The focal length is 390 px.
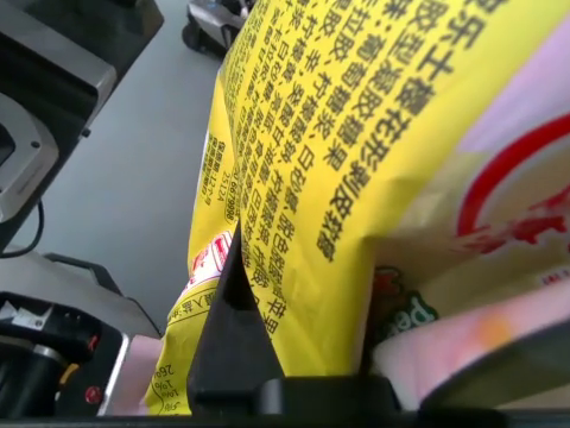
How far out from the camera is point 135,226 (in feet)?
4.056

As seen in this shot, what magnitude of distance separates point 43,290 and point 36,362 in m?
0.176

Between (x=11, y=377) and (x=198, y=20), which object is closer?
(x=11, y=377)

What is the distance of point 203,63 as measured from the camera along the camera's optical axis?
2.084 m

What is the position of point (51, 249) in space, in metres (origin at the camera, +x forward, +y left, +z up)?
(1.064, 0.663, -0.099)

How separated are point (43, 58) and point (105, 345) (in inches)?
26.05

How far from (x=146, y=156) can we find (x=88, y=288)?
0.650 m

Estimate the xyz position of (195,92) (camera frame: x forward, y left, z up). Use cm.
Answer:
(187.2, 43.8, 59.5)

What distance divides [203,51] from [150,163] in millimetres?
1028

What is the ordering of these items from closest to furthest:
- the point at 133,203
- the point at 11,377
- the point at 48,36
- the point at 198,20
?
the point at 48,36, the point at 11,377, the point at 133,203, the point at 198,20

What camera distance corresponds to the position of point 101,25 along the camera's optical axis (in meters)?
0.459

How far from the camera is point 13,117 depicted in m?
0.329

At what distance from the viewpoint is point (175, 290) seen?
114.3cm

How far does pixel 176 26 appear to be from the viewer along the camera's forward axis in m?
2.211

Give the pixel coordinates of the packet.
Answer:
(359, 143)

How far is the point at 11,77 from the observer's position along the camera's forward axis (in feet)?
1.206

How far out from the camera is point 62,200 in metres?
1.180

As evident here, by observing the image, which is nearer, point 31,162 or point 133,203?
point 31,162
